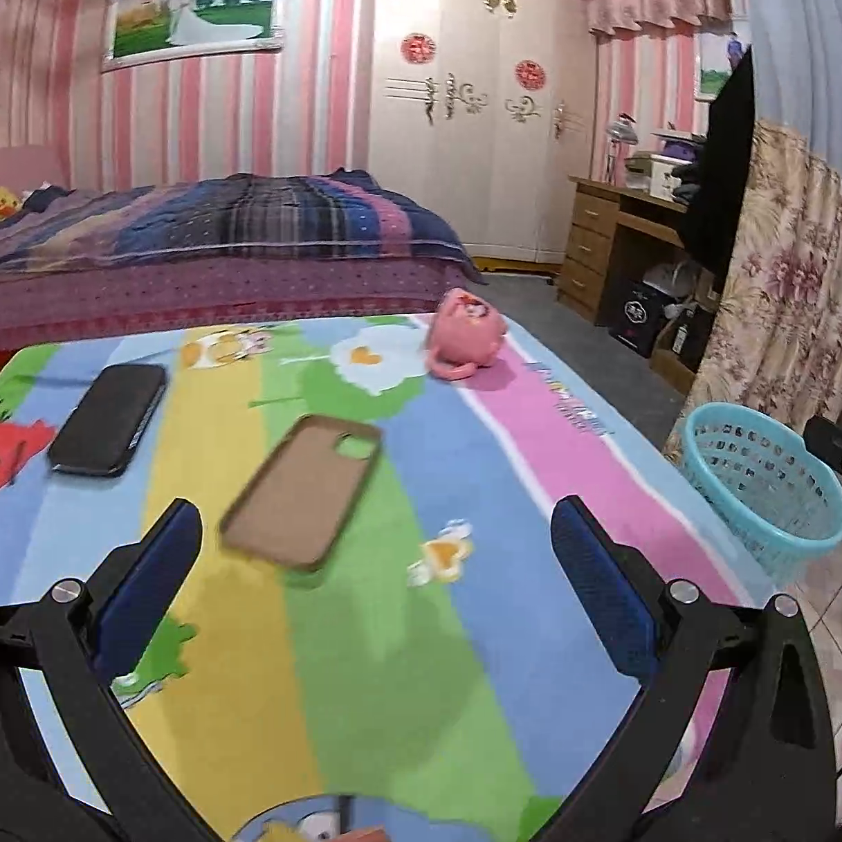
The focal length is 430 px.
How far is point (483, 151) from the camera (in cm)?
228.7
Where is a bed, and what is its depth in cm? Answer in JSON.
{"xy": [180, 268], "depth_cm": 103.8}
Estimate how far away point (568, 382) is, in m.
0.451
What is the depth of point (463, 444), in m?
0.350
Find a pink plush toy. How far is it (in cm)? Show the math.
Pixel: (463, 333)
Edges: (445, 380), (481, 299)
Span in the image = √((481 - 445)² + (380 - 299)²) = 89 px
Actual span ≈ 9.5 cm
Depth = focal length · actual span / span in the image = 430 · 9.5 / 89 = 45.9 cm
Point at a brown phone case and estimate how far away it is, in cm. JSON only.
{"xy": [301, 492], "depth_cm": 29.1}
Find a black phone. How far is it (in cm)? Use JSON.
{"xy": [106, 421], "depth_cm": 32.1}
